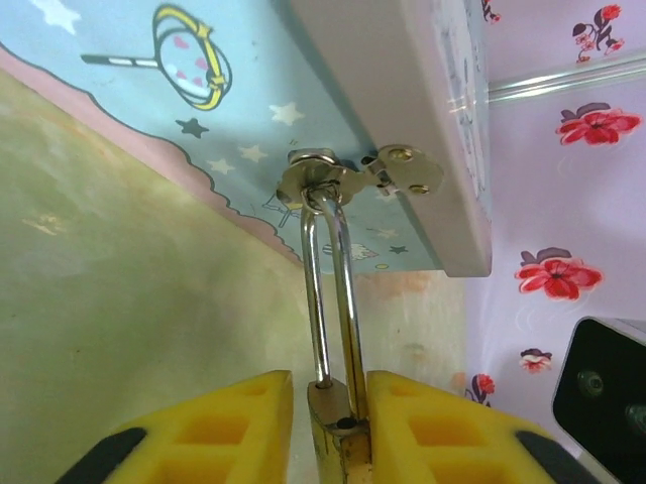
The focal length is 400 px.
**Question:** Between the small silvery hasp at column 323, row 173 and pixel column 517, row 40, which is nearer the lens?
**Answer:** the small silvery hasp at column 323, row 173

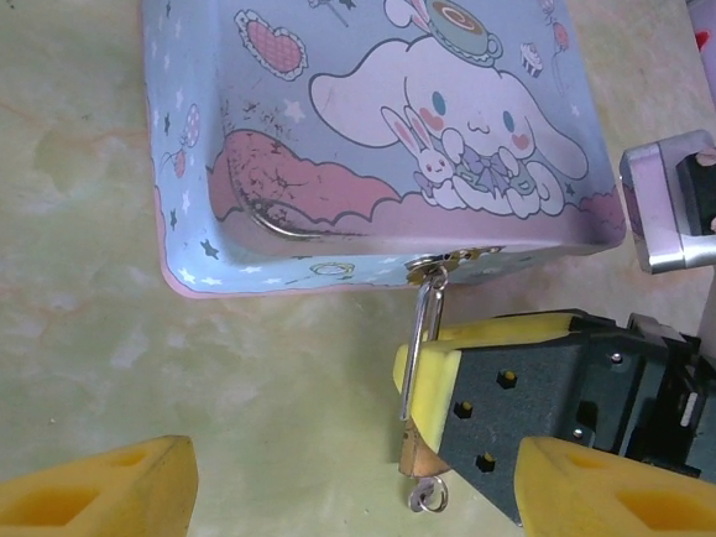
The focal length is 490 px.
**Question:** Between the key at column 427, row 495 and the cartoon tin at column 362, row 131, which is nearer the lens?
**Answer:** the cartoon tin

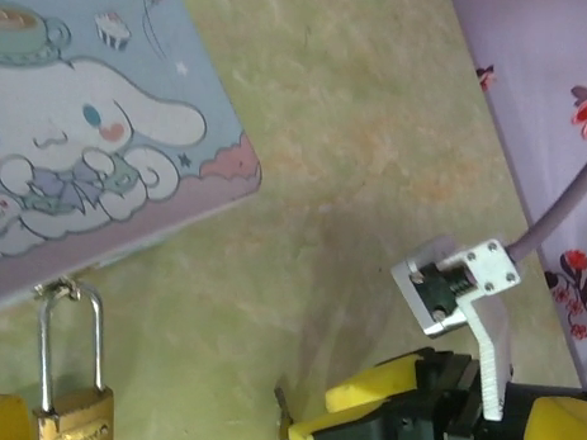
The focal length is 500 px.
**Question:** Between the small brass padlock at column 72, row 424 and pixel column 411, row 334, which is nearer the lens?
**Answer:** the small brass padlock at column 72, row 424

